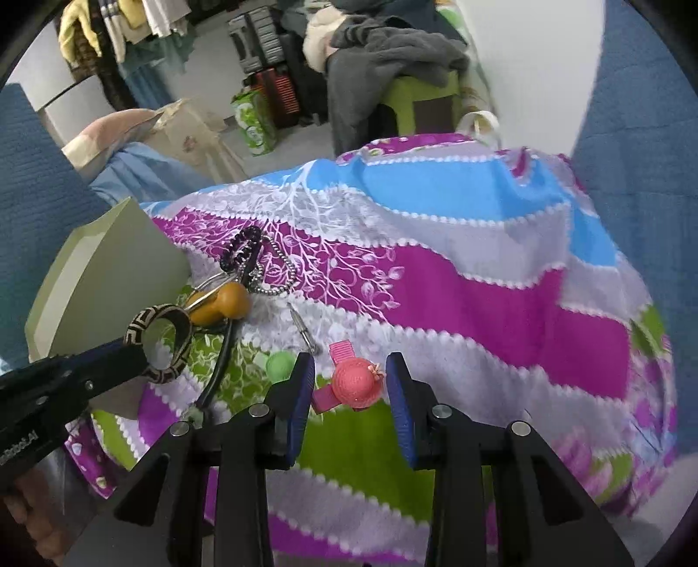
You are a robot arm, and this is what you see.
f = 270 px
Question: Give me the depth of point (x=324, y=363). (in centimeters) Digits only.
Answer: 17.8

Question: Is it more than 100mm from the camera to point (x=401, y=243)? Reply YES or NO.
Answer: YES

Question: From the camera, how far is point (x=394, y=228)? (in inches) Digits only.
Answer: 8.2

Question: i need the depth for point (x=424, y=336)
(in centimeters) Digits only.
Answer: 16.5

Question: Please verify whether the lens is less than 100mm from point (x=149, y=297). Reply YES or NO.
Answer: NO

